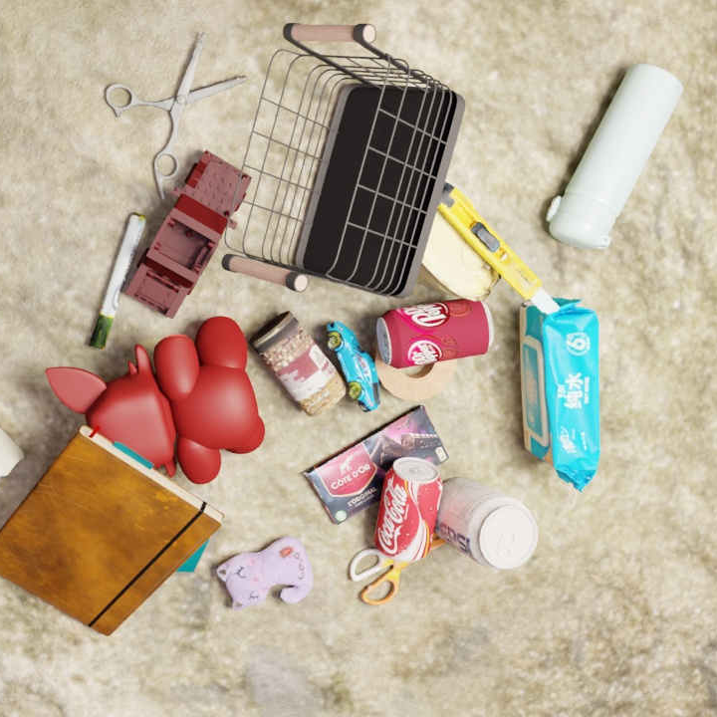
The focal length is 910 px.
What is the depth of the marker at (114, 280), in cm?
94.3
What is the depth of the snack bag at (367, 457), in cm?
103.3
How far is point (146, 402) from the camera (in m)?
0.862
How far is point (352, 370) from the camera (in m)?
0.967
